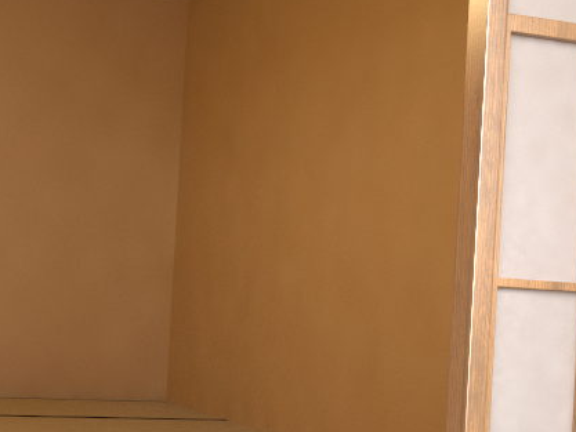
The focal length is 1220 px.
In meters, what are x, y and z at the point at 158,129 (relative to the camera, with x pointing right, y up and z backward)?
(-0.80, 0.53, -7.52)

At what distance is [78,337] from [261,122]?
183 centimetres

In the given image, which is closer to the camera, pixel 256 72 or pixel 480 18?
pixel 480 18

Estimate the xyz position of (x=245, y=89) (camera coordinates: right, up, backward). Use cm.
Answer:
(-24, 69, -671)

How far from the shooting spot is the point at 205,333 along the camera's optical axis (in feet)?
22.9

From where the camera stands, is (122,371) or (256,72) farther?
(122,371)

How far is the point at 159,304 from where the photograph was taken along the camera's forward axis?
24.5 feet

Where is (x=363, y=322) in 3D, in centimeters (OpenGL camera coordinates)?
(32, -46, -532)

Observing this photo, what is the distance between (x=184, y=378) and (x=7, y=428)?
1806 millimetres

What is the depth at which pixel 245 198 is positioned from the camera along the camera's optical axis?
660 centimetres

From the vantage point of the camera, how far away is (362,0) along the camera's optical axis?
5574mm

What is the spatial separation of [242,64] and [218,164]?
1.95 ft

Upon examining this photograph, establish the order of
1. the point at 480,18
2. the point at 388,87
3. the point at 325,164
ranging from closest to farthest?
the point at 480,18, the point at 388,87, the point at 325,164

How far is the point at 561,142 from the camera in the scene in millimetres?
2857

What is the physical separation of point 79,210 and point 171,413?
1.39 m

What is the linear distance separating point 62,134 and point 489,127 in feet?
19.9

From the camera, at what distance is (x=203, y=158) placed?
720 centimetres

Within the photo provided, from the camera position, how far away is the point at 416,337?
4927 millimetres

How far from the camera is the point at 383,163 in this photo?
5281mm

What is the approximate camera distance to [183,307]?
7.33m

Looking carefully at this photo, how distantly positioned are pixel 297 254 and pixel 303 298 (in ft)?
0.75

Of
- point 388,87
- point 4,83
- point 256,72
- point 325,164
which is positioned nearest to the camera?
point 388,87

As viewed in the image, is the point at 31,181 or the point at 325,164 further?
the point at 31,181
